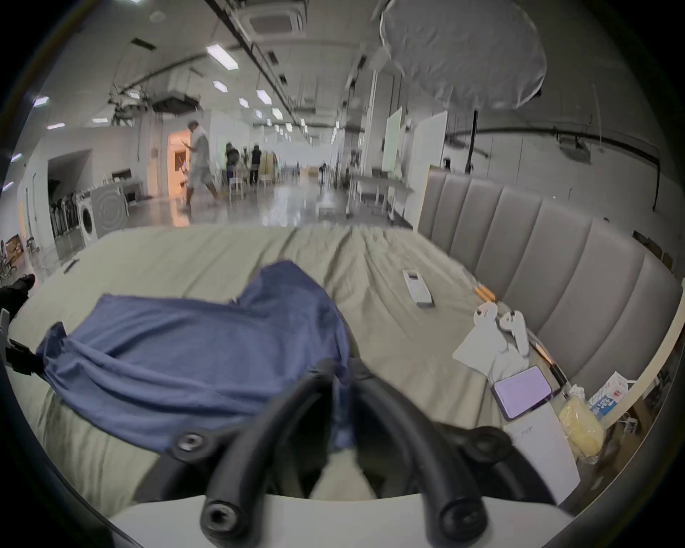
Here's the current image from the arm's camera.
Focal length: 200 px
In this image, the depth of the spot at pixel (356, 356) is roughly 316 millimeters.
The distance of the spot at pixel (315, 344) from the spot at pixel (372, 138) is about 6065 millimeters.
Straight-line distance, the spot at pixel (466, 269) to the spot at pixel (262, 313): 656 millimeters.
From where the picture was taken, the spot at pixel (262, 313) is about 365 millimeters away.
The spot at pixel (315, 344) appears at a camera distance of 315 millimeters.
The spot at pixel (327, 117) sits 5972 millimeters from the camera.
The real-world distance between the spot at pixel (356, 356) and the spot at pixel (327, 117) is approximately 8186 millimeters.
